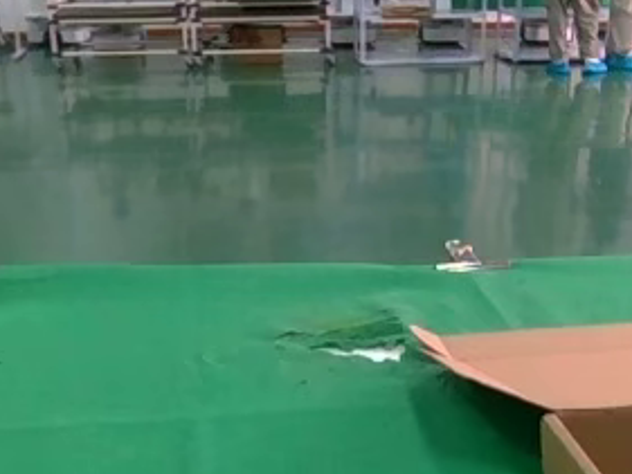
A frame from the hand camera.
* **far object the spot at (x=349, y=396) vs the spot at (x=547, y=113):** The spot at (x=547, y=113).
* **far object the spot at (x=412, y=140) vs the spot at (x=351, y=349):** The spot at (x=412, y=140).
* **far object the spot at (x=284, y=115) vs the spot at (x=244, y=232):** The spot at (x=284, y=115).
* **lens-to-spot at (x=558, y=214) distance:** 2.99 m.
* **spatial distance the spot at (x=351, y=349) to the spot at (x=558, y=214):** 2.38 m.
